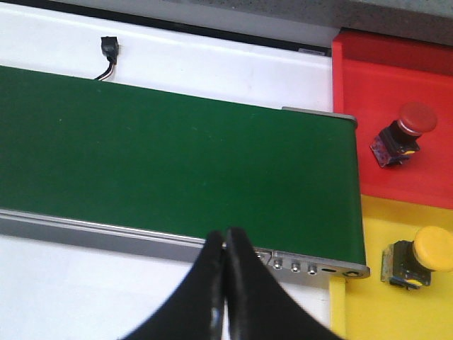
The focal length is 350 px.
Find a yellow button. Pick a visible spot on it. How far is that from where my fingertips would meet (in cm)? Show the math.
Where the fingertips would meet: pixel (233, 257), depth: about 11.7 cm
Yellow button: pixel (433, 242), depth: about 28.7 cm
Ahead = object depth - fingertip depth = 28.7 - 11.7 = 17.0 cm
Right of the fingertips: about 16.8 cm
Down from the fingertips: about 3.4 cm
Straight-line distance = sqrt(ahead^2 + right^2 + down^2) = sqrt(17.0^2 + 16.8^2 + 3.4^2) = 24.1 cm
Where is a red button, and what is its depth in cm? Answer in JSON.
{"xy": [417, 117], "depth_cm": 35.6}
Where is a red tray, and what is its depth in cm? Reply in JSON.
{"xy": [383, 72], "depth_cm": 49.6}
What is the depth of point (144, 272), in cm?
33.1
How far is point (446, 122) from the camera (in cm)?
45.7
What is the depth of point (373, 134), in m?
0.437
